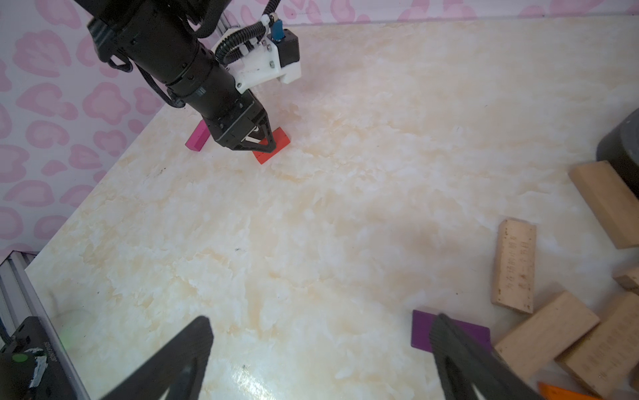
Operator: If the purple block @ (482, 331) is towed to the left on screen, is it being pulled toward the red block @ (283, 140)?
Robot: yes
Operator: If this image were mirrored top-to-bottom, would the red block @ (283, 140) then be to the right or left of the purple block @ (482, 331)?
Robot: left
Operator: If the gripper slid straight sideways into the plain wood block @ (564, 320), which side of the plain wood block @ (564, 320), as the camera sees it, would take the hit, left or right?
Robot: left
Operator: If the gripper sweeps from the far left of the camera view to the far right, does it pass the plain wood block @ (564, 320) before or after passing its current position?
Robot: after
